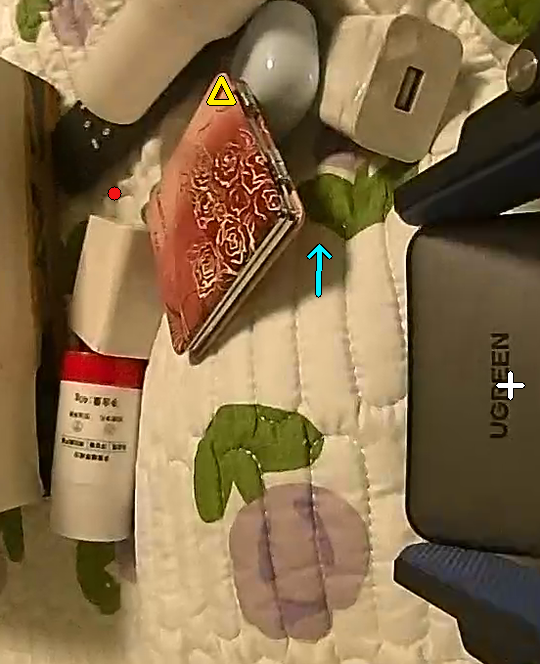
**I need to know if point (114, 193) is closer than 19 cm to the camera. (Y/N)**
N

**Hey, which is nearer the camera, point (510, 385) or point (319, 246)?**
point (510, 385)

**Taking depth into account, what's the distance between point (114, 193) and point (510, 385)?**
21.6 cm

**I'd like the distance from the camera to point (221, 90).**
18.2 cm

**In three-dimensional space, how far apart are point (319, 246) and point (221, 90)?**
6.1 cm

